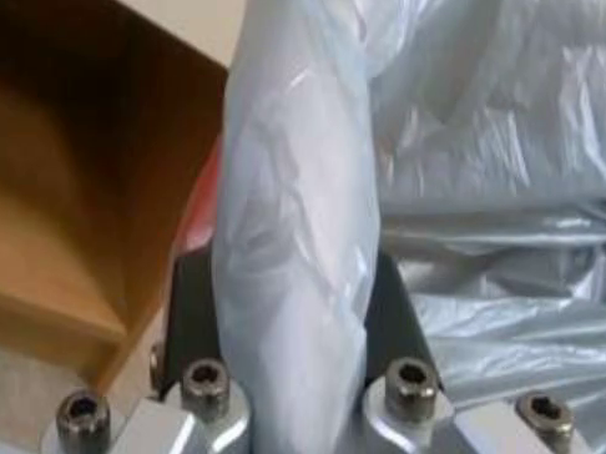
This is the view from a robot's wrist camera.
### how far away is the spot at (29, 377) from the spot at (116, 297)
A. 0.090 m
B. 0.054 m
A

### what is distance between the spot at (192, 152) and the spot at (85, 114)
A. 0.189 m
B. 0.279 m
A

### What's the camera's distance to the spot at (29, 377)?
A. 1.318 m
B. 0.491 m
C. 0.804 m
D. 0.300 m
B

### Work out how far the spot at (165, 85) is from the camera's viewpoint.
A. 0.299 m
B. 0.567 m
B

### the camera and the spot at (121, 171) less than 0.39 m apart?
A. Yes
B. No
B

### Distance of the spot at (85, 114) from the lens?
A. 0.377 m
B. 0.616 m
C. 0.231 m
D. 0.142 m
B

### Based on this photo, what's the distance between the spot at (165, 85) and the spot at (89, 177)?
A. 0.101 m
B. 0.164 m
A

